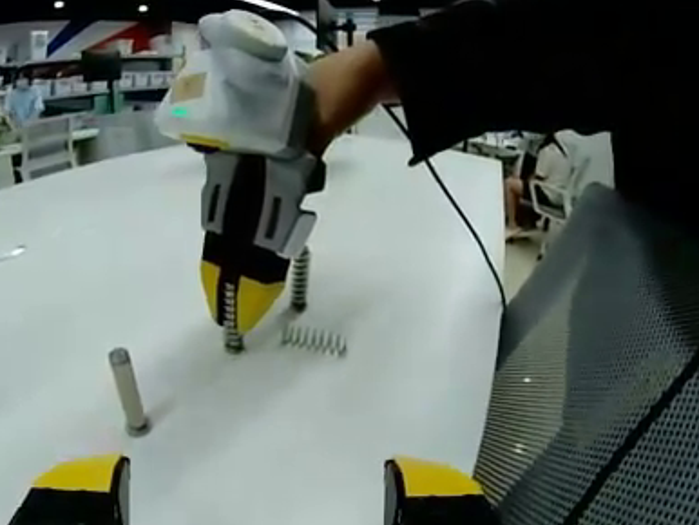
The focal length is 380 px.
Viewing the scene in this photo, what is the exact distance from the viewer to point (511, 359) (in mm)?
319

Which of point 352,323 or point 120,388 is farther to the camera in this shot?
point 352,323

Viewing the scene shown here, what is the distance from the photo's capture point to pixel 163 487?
0.156 meters

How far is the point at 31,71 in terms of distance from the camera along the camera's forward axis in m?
3.268

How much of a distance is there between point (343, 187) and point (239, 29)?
0.653 metres

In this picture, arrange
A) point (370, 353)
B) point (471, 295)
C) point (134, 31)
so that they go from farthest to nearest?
point (134, 31)
point (471, 295)
point (370, 353)

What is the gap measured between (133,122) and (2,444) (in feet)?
7.898

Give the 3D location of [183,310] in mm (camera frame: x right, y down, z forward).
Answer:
(-146, 42, 314)

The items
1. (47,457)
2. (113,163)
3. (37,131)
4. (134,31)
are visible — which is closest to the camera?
(47,457)

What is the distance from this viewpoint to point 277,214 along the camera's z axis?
23.2 centimetres

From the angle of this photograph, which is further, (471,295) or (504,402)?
(471,295)

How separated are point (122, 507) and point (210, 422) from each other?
13.9cm

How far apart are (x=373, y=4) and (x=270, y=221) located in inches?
233.83

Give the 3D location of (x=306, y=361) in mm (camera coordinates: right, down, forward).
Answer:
(-30, 73, 276)

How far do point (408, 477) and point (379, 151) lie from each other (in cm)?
146.8

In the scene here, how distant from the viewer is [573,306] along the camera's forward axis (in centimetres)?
27.1

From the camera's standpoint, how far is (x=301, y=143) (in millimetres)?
213

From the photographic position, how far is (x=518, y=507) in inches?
6.53

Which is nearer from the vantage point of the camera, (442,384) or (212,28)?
(212,28)

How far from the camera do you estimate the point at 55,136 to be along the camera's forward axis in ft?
7.143

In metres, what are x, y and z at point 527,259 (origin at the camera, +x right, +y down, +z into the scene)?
(1.393, -0.037, 2.741)

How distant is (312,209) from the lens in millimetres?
639

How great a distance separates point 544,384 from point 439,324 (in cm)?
12.1
